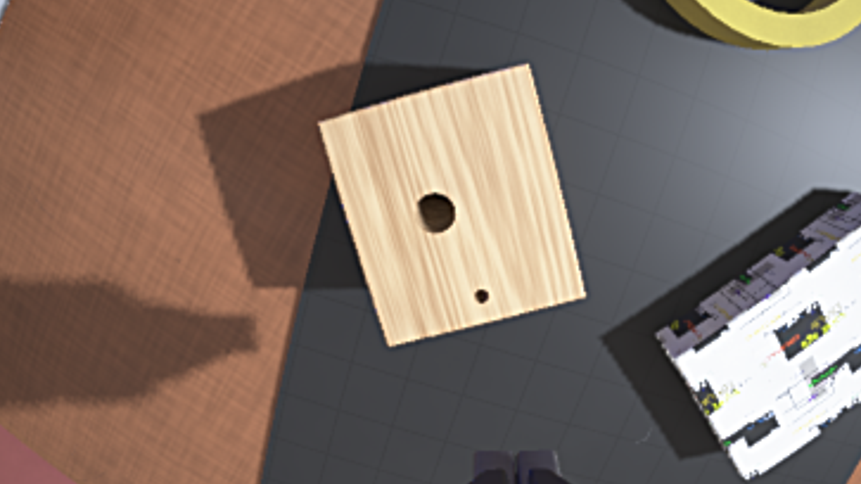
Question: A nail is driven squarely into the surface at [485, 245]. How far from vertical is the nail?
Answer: roughly 0°

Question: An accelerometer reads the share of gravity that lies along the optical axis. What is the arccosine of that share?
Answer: roughly 14°

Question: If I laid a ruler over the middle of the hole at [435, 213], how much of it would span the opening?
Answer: roughly 11 millimetres

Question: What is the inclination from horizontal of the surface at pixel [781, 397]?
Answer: roughly 0°

